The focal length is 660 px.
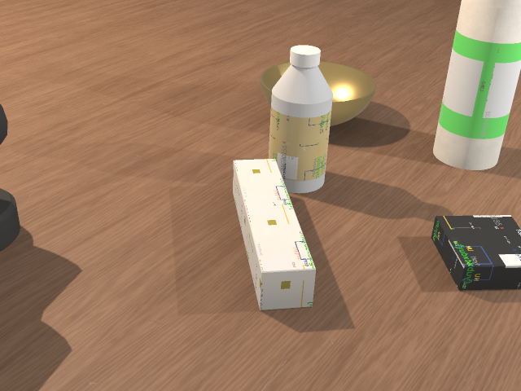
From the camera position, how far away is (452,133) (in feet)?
2.491

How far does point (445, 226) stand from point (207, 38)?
0.669 metres

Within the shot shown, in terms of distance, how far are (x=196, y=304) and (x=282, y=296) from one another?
0.233ft

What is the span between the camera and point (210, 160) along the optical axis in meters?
0.763

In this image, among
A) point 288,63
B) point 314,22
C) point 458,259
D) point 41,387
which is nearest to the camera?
point 41,387

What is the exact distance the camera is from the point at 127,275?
575 millimetres

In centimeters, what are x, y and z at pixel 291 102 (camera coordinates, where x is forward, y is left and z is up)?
(65.7, -3.1, 9.2)

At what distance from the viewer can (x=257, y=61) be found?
1060 mm

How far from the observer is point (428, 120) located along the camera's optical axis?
0.887 metres

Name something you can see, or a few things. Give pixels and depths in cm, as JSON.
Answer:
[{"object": "bottle", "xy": [301, 121], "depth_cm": 66.5}]

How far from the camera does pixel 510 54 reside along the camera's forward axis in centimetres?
69.9

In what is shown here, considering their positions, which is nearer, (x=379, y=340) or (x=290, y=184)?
(x=379, y=340)

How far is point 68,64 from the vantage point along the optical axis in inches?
39.95

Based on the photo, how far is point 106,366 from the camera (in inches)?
18.99

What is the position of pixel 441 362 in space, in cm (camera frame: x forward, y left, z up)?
(49.9, -13.6, -12.6)

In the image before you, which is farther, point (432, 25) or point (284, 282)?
point (432, 25)

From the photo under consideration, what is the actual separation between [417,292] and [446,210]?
0.149 m

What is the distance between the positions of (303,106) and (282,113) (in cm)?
2.5
